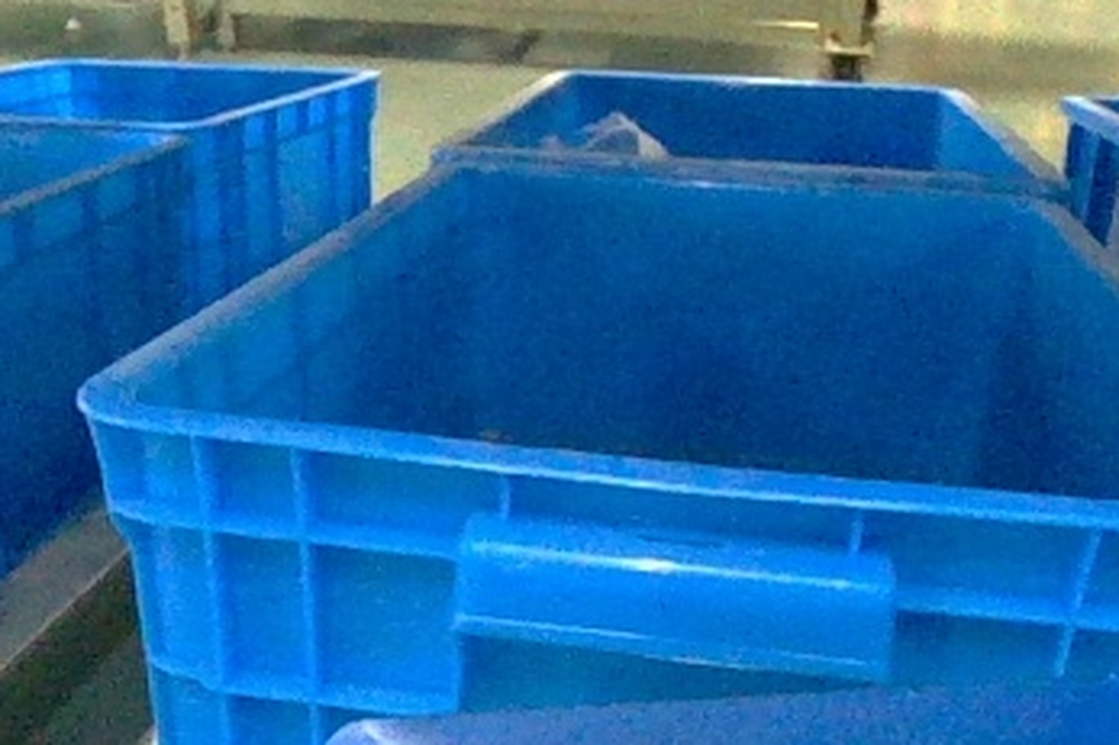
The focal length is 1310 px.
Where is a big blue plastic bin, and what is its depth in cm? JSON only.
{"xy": [898, 133], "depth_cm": 107.4}
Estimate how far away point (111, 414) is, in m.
0.325
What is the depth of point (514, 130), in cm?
87.5
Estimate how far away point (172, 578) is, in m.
0.344
